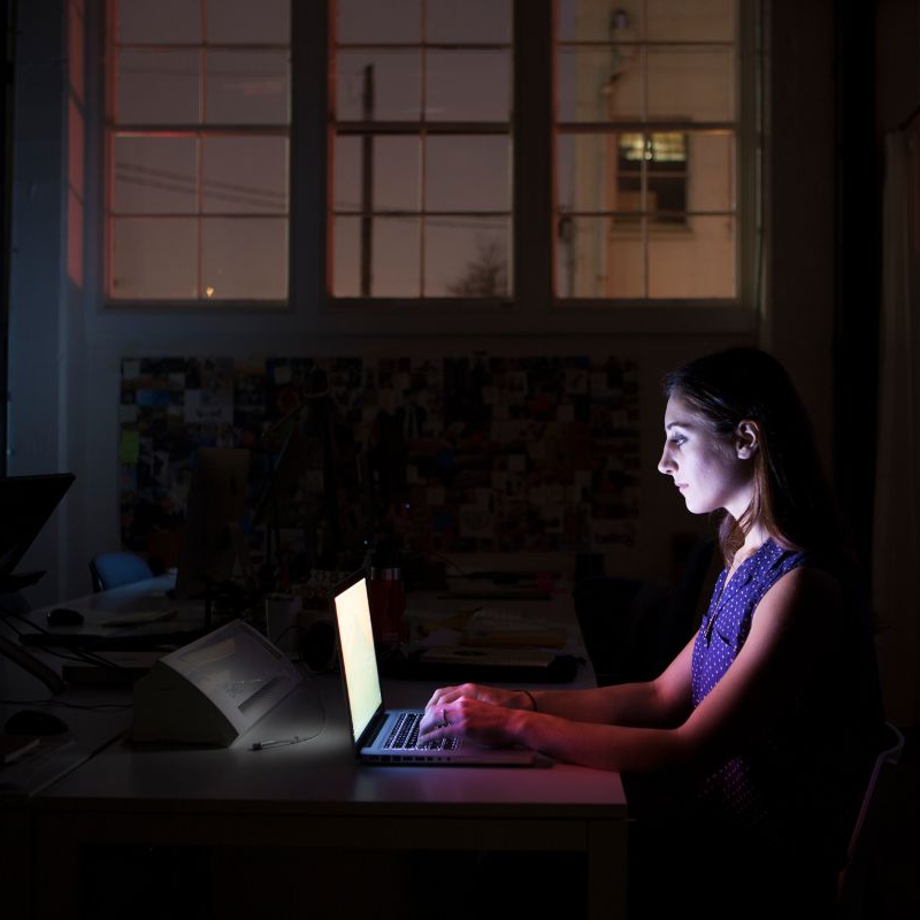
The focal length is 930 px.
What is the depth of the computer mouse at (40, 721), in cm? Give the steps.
Opposite edges: (5, 722), (69, 727)
True size ≈ 10.8 cm
Apparent size = √((69 - 5)² + (727 - 722)²) = 64 px
Depth = focal length × true size / apparent size = 930 × 10.8 / 64 = 156.9 cm
